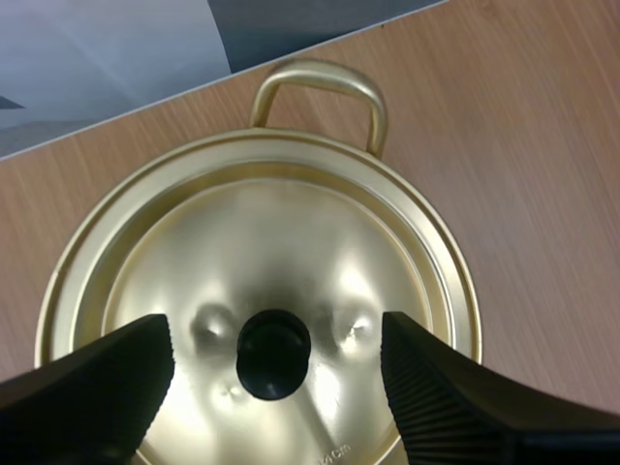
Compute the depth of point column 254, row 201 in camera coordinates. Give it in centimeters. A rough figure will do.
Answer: 16 cm
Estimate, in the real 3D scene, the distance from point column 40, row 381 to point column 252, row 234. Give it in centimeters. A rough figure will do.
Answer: 9 cm
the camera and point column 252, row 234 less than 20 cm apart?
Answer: Yes
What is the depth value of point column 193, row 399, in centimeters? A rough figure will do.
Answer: 15 cm
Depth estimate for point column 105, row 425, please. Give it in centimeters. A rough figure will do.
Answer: 9 cm
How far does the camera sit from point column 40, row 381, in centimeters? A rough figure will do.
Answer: 7 cm
